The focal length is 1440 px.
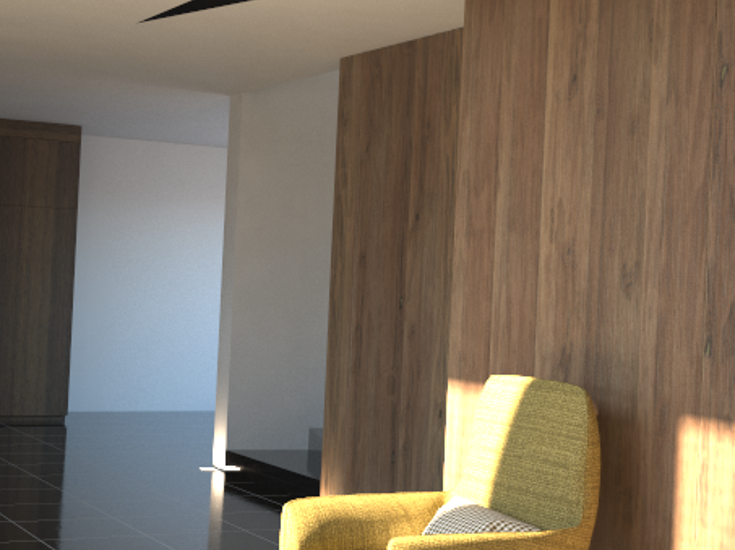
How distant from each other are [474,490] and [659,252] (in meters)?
1.01

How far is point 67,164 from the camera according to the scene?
13105mm

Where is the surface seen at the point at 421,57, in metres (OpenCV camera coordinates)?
(0.28, -1.15, 7.58)

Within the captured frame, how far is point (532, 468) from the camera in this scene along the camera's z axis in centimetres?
456

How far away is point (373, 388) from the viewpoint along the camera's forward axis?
25.9 ft

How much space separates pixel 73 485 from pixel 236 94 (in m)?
3.01

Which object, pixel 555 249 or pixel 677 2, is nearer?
pixel 677 2

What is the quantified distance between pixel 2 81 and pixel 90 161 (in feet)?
12.6

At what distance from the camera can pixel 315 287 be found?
10462mm

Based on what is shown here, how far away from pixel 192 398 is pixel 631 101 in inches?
412

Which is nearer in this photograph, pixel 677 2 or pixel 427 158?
pixel 677 2

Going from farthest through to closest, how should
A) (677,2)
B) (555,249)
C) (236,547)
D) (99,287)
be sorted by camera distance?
1. (99,287)
2. (236,547)
3. (555,249)
4. (677,2)

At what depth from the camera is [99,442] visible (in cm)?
1168

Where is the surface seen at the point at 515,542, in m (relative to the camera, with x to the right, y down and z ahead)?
(0.43, 0.78, 4.20)

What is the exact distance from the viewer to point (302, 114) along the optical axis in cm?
1042

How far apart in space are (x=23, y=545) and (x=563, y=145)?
372cm

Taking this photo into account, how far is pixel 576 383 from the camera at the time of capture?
490cm

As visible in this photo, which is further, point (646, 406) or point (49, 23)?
point (49, 23)

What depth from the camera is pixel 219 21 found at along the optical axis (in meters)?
7.41

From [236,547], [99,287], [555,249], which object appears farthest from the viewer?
[99,287]

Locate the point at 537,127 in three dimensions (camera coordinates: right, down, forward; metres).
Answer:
(0.61, -0.53, 5.16)

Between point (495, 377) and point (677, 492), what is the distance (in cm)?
79

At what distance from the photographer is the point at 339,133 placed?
8.40m
